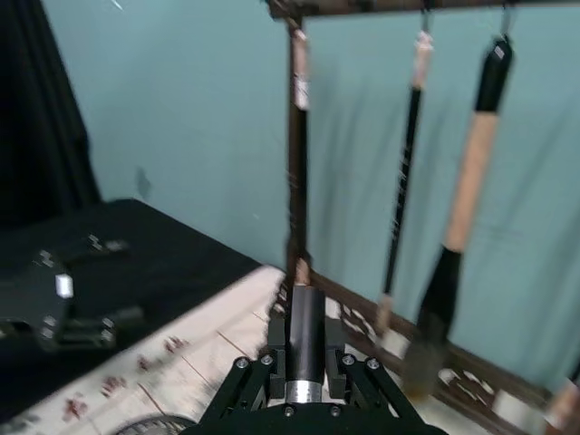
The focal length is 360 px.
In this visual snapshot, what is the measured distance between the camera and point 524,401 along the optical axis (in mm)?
229

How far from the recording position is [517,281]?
1.026 feet

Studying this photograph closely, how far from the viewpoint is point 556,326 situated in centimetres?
30.3

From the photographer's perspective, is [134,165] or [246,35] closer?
[246,35]

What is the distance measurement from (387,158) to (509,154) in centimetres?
10.6

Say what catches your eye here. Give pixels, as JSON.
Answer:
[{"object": "dark water-based marker", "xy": [307, 331]}]

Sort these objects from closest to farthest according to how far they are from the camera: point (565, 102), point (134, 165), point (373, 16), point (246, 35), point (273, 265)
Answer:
point (565, 102) < point (373, 16) < point (246, 35) < point (273, 265) < point (134, 165)

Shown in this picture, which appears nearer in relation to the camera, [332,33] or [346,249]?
[332,33]

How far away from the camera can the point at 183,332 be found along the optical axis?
0.414 m

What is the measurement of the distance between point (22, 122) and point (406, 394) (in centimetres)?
91.7

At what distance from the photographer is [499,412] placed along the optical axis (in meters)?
0.251

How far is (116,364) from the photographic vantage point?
0.374 m

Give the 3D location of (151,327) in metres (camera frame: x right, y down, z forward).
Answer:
(-0.162, 0.131, 0.421)

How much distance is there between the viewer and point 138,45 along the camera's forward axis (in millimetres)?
562

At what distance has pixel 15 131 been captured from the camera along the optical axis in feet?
2.565

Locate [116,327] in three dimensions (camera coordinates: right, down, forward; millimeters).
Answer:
(-137, 88, 282)

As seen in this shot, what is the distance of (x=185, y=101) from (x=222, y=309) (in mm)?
313

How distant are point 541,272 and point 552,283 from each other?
1.2 centimetres
